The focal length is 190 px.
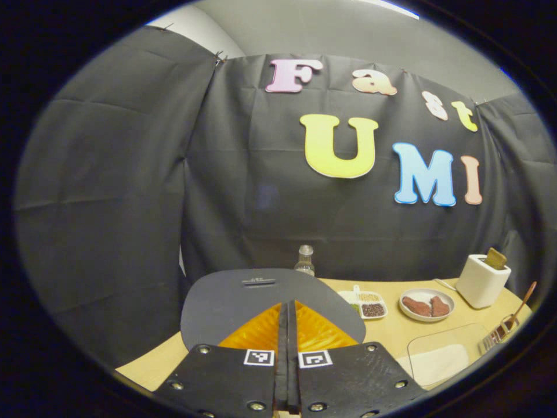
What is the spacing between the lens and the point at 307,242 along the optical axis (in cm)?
75.4

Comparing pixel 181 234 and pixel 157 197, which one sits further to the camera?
pixel 181 234

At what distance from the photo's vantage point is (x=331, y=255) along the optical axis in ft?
2.444

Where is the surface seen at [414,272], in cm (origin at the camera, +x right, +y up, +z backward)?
(66.3, -35.5, -67.9)

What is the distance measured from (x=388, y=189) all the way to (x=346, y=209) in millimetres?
218

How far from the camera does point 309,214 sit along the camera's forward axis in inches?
29.17

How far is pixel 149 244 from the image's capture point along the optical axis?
61.9cm

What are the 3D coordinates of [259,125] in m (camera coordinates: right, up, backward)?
(-0.091, 0.432, -0.767)

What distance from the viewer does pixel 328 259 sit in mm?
747

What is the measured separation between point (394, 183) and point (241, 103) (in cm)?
84.7

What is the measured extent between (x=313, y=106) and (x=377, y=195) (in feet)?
1.811

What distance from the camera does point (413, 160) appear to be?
0.660 m

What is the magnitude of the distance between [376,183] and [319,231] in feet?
1.107

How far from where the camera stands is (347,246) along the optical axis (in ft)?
2.402

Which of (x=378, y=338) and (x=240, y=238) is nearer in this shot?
(x=378, y=338)

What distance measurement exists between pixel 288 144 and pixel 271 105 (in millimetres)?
270

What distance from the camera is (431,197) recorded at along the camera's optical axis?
65.3 centimetres

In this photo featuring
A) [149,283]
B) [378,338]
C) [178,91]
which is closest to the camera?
[378,338]

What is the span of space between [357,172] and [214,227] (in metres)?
0.665

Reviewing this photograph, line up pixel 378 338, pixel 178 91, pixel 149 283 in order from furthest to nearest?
pixel 178 91 > pixel 149 283 > pixel 378 338

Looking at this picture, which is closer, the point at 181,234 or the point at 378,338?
the point at 378,338

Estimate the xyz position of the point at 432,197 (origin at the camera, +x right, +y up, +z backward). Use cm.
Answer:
(72.5, 6.8, -65.2)

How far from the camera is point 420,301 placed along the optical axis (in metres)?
0.387
